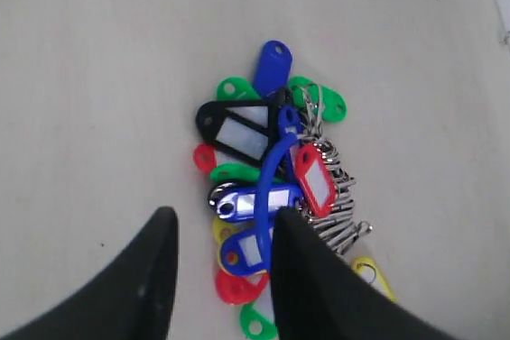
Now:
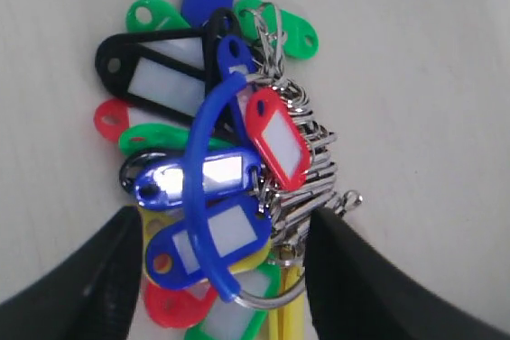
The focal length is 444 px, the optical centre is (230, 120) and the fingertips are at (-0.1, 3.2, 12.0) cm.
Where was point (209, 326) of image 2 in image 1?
[259, 304]
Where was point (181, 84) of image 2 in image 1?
[252, 137]
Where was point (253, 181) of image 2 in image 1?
[296, 208]
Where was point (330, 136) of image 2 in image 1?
[351, 180]
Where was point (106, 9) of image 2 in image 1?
[203, 78]
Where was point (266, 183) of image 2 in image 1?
[304, 210]
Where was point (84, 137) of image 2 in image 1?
[185, 168]
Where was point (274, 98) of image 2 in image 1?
[314, 151]
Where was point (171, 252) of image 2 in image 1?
[237, 251]
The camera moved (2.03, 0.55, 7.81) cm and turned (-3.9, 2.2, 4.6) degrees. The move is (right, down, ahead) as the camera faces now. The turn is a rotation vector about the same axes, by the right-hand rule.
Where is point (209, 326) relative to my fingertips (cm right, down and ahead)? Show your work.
Match in image 1: (259, 304)
Lens distortion: small
Without the rotation = (259, 304) rotated by (3.9, -2.2, -4.6) degrees = (254, 267)
Shift in y = 267 - 326 = -59 px
Pixels from centre = 267 - 120 = 147 px
Depth = (focal length * move down - pixels from centre * move ahead) / shift = (444 * 0.55 - 147 * 7.81) / (-59) = (244.2 - 1148.07) / (-59) = -903.87 / (-59) = 15.3 cm
Right of the camera = (x - centre x) * depth / focal length = (209 - 230) * 15.3 / 444 = -0.7 cm
Down from the camera = (y - centre y) * depth / focal length = (326 - 120) * 15.3 / 444 = 7.1 cm
From the fingertips = (right, down, depth) - fingertips = (-0.7, 7.1, 15.3) - (-0.1, 3.2, 12.0) = (-0.6, 3.9, 3.3) cm
Would closing now pinch that exact spot? no
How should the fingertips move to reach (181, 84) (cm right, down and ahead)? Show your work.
Match in image 1: (252, 137)
Lens distortion: small
Without the rotation = (252, 137) rotated by (3.9, -2.2, -4.6) degrees = (235, 106)
Shift in x = 235 - 181 = 54 px
Pixels from centre = 235 - 230 = 5 px
Depth = (focal length * move right - pixels from centre * move ahead) / shift = (444 * 2.03 - 5 * 7.81) / 54 = (901.32 - 39.05) / 54 = 862.27 / 54 = 16.0 cm
Right of the camera = (x - centre x) * depth / focal length = (181 - 230) * 16.0 / 444 = -1.8 cm
Down from the camera = (y - centre y) * depth / focal length = (84 - 120) * 16.0 / 444 = -1.3 cm
From the fingertips = (right, down, depth) - fingertips = (-1.8, -1.3, 16.0) - (-0.1, 3.2, 12.0) = (-1.7, -4.5, 4.0) cm
Would closing now pinch that exact spot? no
